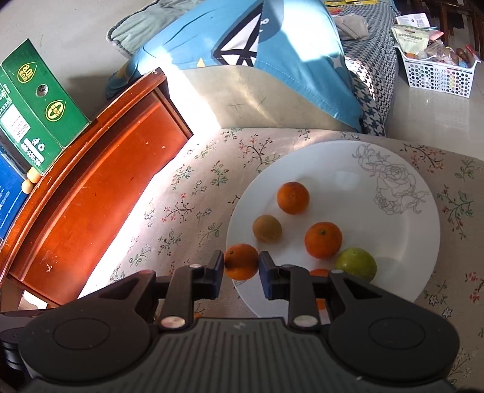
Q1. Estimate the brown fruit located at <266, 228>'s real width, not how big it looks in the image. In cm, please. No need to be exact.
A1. 3 cm, roughly.

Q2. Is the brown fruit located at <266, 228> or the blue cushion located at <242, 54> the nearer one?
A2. The brown fruit, it seems.

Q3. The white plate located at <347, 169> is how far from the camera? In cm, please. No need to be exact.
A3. The camera is 22 cm from the white plate located at <347, 169>.

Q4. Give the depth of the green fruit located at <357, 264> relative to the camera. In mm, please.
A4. About 140 mm from the camera.

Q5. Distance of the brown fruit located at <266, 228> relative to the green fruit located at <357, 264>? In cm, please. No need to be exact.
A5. I get 9 cm.

